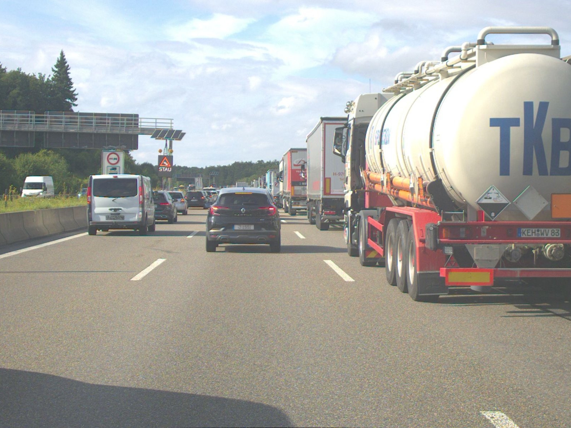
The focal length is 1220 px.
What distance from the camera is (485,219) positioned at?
15.1 meters

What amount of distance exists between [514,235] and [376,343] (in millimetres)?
3005

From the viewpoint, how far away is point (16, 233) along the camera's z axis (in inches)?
1314

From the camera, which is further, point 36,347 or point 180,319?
point 180,319

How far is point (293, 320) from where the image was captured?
47.1 ft

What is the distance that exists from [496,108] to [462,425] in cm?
721

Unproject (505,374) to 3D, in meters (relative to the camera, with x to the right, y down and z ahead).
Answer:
(1.81, 1.32, 10.12)

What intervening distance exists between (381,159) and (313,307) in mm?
9240

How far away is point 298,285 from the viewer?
62.5 ft

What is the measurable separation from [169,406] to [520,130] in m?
7.31

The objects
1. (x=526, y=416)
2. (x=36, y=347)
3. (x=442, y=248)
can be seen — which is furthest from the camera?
(x=442, y=248)

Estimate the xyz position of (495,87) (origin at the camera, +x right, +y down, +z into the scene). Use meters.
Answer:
(2.51, -1.49, 14.62)

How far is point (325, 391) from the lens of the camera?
9.40m

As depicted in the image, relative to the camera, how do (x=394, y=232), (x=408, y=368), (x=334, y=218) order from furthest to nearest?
(x=334, y=218)
(x=394, y=232)
(x=408, y=368)

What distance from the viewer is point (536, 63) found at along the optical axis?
1474 centimetres

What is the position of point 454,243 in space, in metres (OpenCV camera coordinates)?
(1.96, 0.34, 14.21)

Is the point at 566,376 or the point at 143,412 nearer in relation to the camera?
the point at 143,412

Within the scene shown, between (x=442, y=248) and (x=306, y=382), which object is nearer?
(x=306, y=382)

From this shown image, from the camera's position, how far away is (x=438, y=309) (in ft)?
51.1

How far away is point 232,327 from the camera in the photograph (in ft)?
43.3

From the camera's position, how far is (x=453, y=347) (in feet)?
38.5

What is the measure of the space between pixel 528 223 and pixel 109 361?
6.21 m

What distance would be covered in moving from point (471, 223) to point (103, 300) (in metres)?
5.07
